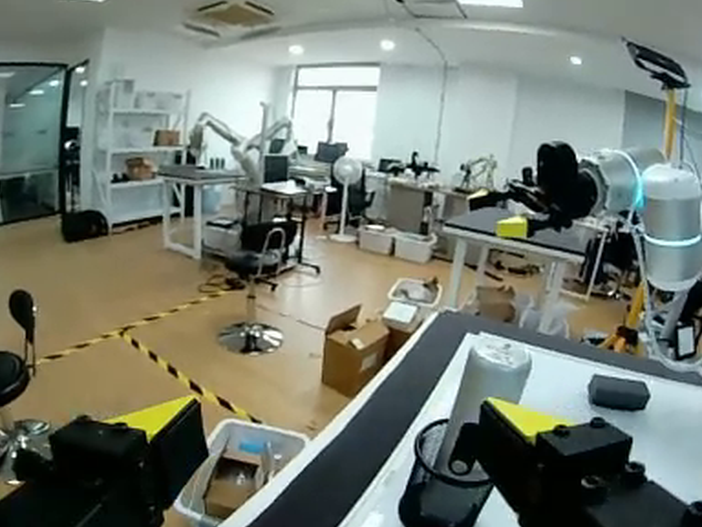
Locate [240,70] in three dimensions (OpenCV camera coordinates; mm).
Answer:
(-1709, -3011, 5314)

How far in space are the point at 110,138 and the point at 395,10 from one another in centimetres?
358.7

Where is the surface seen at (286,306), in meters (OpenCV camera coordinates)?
(-0.449, 0.297, 2.642)

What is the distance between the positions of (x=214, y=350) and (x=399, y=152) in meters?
4.285

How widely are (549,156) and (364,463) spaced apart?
0.457 m

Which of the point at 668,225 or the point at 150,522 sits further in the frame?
the point at 668,225

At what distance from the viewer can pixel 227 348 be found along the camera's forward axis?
2021mm

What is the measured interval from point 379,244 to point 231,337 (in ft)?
7.516

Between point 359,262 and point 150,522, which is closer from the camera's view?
point 150,522

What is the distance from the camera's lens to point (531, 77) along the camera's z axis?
4348 mm

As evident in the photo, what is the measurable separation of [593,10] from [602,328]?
104.69 inches

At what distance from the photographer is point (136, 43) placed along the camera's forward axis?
394.8cm

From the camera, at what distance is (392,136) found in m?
5.441

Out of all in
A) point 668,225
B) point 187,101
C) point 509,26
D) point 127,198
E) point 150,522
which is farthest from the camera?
point 187,101

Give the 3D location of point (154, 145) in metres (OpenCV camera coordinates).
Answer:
(-2.553, -1.547, 4.411)

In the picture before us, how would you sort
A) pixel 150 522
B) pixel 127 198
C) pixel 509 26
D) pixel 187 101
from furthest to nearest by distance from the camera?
pixel 187 101
pixel 127 198
pixel 509 26
pixel 150 522

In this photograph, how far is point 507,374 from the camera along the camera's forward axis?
0.791 ft

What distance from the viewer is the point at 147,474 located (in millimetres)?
68

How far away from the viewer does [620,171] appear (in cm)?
47.4

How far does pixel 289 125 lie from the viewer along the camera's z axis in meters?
3.755

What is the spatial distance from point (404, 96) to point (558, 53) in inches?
94.23

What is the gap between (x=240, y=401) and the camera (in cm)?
161.0

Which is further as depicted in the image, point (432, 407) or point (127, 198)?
point (127, 198)
